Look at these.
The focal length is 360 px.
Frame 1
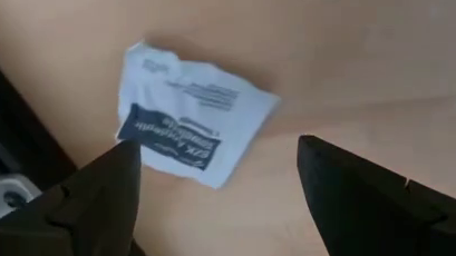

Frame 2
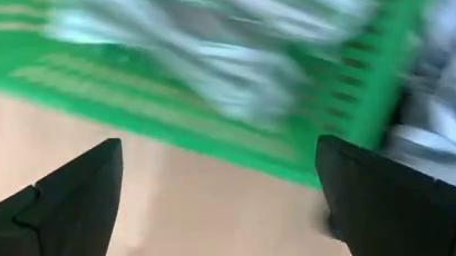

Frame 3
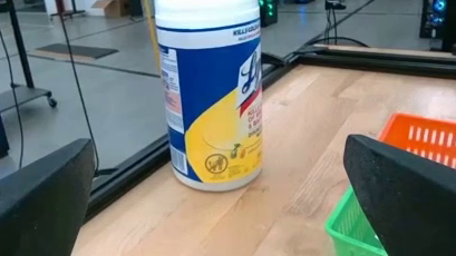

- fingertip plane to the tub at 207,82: 21.3 cm
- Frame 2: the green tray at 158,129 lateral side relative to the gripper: Left
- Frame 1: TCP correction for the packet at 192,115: 0.7 cm to the left, 0.2 cm up
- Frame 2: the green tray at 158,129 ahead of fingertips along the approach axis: 2.1 cm
